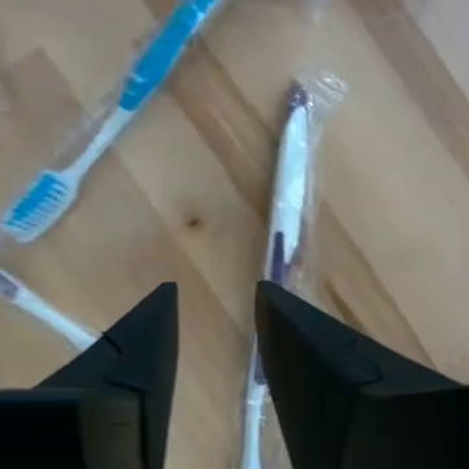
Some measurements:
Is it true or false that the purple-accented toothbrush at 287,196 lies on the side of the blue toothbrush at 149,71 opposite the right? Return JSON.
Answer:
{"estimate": "false"}
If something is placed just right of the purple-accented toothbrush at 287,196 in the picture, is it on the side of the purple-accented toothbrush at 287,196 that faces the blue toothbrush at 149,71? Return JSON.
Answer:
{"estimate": "no"}
